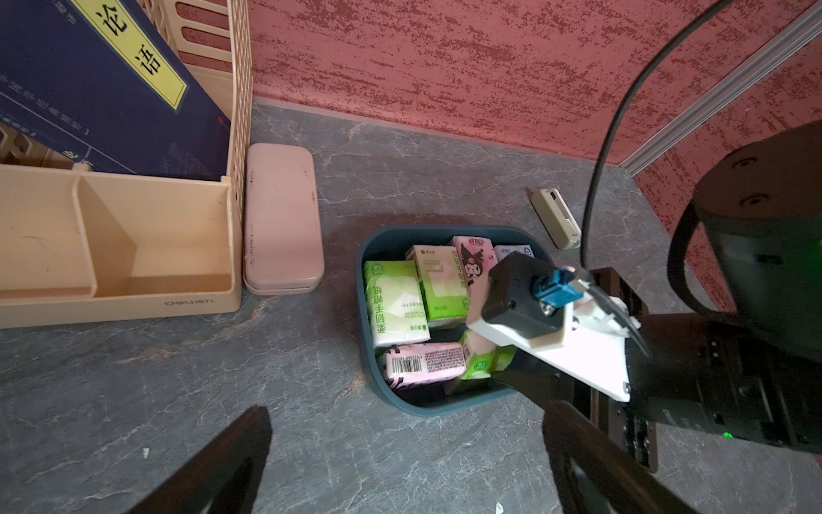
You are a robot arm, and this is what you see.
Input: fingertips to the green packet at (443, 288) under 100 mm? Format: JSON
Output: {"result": false}
